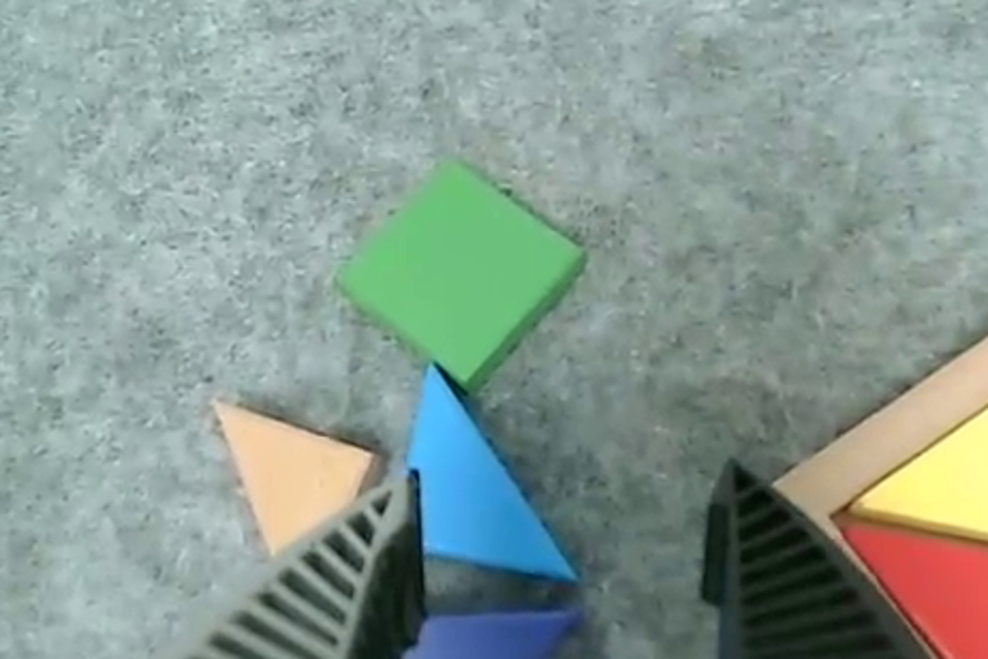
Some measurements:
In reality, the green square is 0.033 meters wide.
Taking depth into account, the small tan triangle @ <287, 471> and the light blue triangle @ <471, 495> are 0.031 meters apart.
